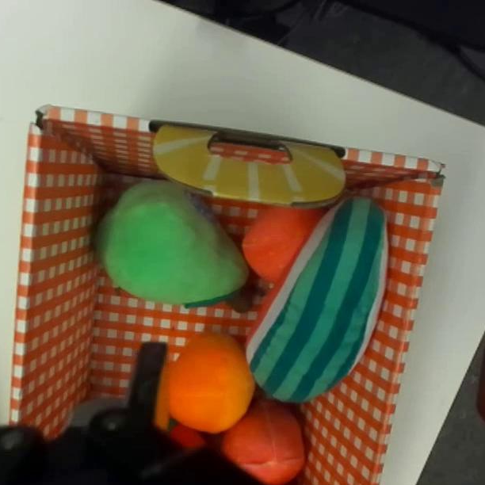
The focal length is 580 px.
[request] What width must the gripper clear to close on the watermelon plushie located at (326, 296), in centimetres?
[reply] 4.7cm
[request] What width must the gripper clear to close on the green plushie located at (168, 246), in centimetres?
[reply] 6.2cm
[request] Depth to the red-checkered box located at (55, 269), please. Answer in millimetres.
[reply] 278mm
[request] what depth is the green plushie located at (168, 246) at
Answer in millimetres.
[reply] 288mm
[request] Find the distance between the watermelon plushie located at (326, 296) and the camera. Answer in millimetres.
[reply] 267mm
